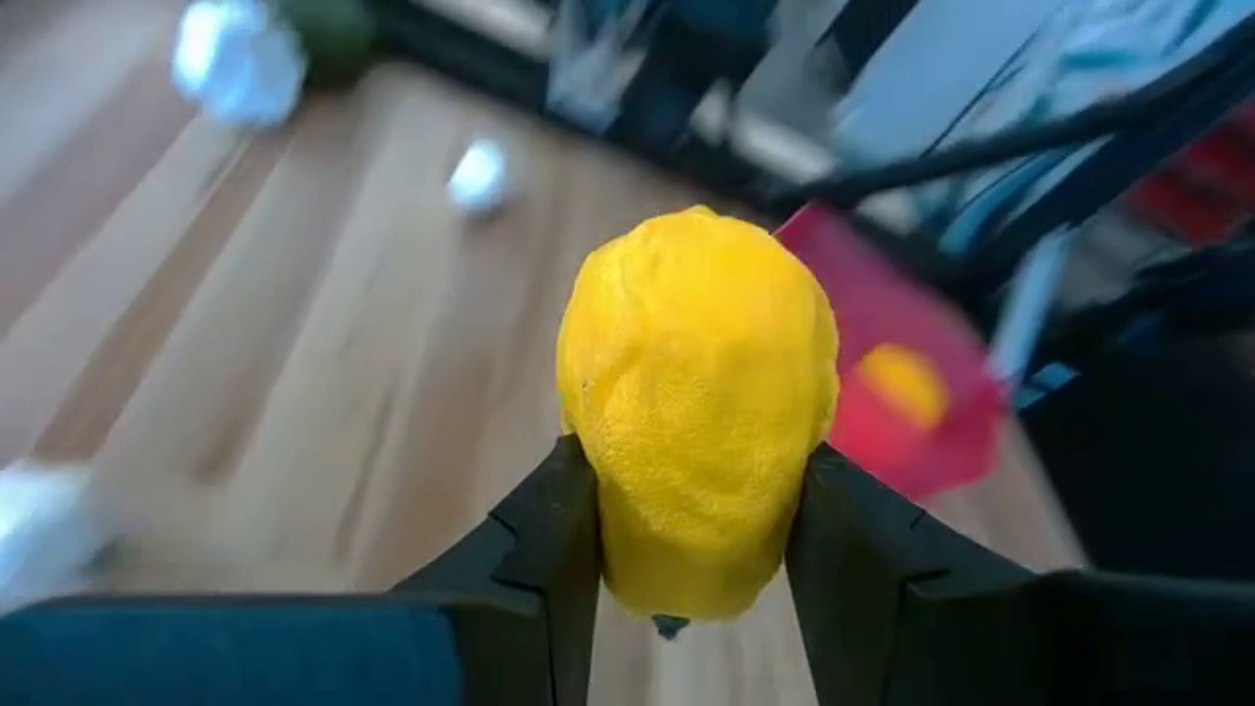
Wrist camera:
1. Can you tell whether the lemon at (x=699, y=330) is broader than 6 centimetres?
No
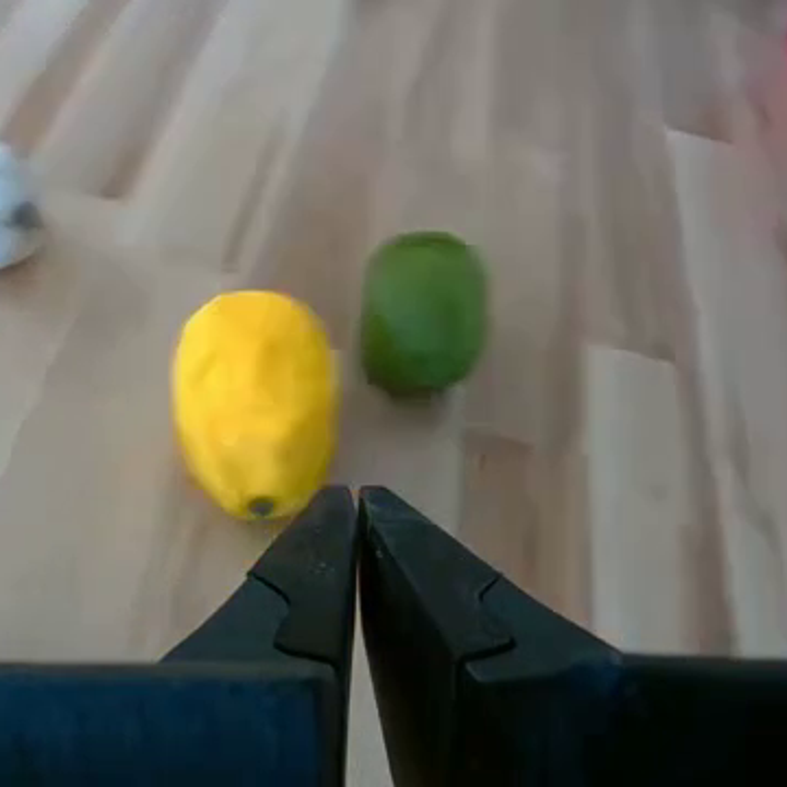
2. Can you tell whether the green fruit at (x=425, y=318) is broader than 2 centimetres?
Yes
